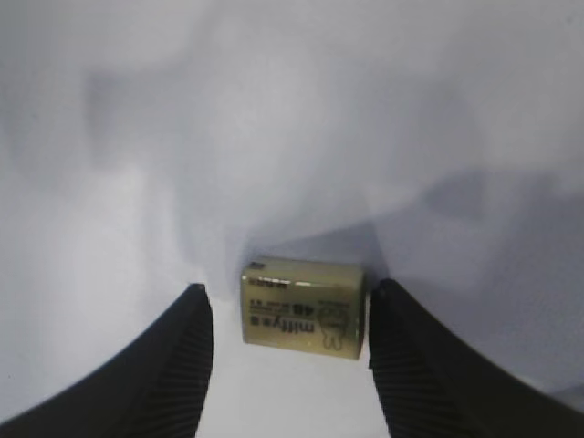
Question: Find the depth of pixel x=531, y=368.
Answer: 11.9 centimetres.

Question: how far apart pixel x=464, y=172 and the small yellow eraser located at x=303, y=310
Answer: 5.2 centimetres.

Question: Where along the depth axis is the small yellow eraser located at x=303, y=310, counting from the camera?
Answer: 11.0 centimetres.

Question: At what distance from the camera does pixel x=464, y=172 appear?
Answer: 11.0 centimetres.

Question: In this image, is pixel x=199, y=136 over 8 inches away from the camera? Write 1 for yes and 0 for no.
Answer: 0

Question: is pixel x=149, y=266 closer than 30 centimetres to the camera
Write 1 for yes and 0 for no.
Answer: 1

